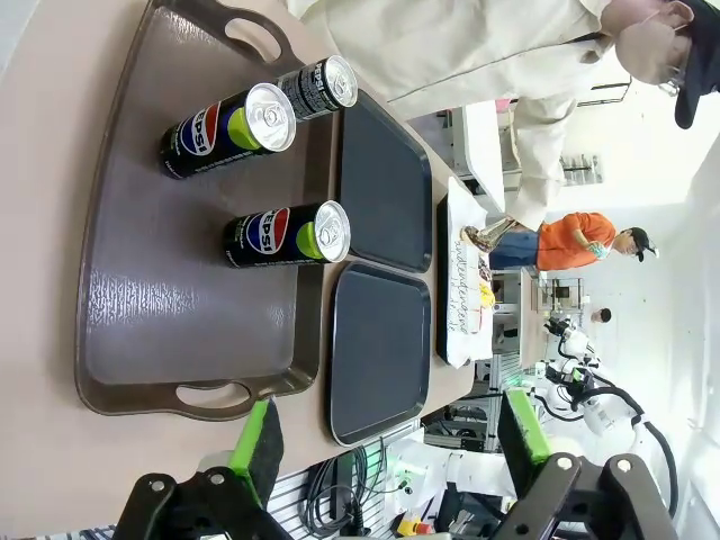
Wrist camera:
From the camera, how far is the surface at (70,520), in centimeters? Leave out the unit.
22.3
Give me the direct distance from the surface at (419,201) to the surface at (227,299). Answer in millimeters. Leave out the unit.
513
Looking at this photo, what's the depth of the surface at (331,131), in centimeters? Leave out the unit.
50.3
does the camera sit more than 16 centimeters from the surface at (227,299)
yes
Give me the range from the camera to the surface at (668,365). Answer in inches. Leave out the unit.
131.9
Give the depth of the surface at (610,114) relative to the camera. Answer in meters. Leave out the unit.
3.545
